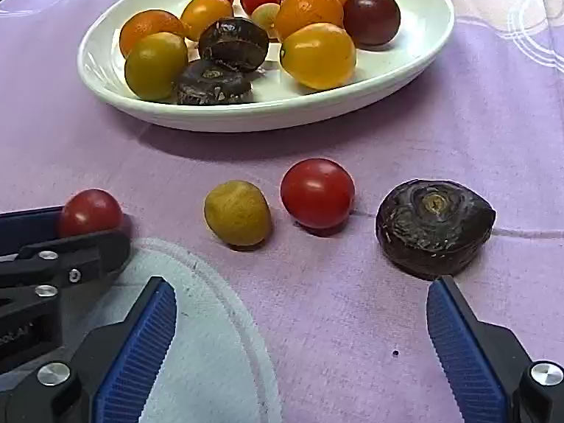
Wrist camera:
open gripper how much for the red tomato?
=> Around 1.3 inches, I'd say.
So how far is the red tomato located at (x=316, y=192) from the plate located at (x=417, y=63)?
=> It's about 3.5 inches.
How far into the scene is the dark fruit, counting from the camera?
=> 6.7 inches, roughly.
